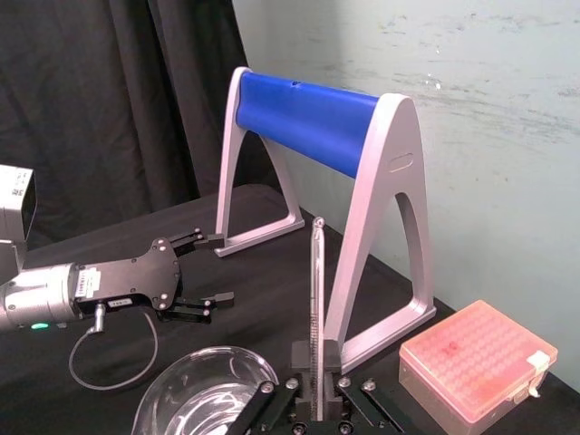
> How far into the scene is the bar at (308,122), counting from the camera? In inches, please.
14.0 in.
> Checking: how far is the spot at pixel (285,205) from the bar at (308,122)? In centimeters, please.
36.5 cm.
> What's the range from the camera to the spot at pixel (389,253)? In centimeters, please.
95.3 cm.
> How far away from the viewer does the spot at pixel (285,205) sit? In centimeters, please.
71.5 cm.
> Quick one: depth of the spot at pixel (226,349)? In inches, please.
10.7 in.
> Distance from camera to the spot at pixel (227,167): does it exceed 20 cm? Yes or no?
Yes.
